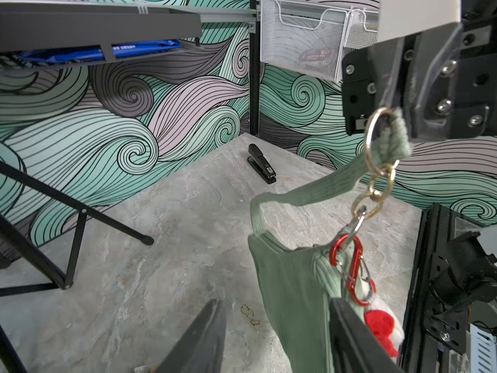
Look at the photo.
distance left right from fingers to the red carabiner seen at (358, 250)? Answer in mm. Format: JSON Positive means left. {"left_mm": -53}
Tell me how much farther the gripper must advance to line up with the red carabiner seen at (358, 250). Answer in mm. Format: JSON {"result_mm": 42}
